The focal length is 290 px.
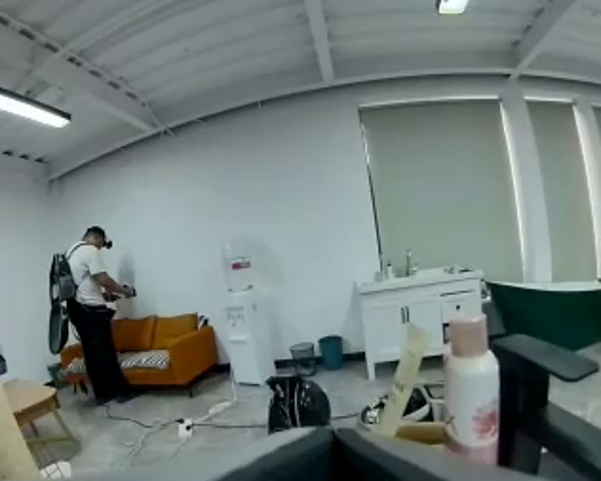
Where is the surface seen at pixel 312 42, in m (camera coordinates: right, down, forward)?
(0.072, -1.756, 2.360)

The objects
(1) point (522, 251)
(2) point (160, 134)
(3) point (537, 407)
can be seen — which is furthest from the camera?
(2) point (160, 134)

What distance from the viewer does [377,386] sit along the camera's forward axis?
2009 millimetres

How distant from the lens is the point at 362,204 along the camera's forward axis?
2768 mm

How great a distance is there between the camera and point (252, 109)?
119.86 inches

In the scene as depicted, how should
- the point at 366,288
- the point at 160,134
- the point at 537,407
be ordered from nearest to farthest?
the point at 537,407
the point at 366,288
the point at 160,134

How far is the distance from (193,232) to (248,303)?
108.5 cm

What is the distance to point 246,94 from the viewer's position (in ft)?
9.279

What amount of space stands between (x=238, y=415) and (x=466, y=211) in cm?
280.2

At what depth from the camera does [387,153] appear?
2817 mm

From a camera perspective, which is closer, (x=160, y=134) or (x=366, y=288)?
(x=366, y=288)

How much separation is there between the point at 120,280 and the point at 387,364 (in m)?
3.185

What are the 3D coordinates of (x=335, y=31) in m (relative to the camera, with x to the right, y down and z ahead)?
(0.253, -1.792, 2.226)

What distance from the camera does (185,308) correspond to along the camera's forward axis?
3054mm

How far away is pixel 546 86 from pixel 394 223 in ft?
8.130

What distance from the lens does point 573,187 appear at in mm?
2396

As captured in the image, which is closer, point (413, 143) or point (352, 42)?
point (352, 42)

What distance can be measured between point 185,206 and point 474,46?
3386mm

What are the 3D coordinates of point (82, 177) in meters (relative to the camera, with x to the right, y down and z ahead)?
(-2.907, -0.914, 3.463)

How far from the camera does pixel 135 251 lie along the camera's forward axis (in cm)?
321.4

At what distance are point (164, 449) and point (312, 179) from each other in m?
2.584

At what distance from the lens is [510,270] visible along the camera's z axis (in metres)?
2.511

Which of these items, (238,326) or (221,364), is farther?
(221,364)
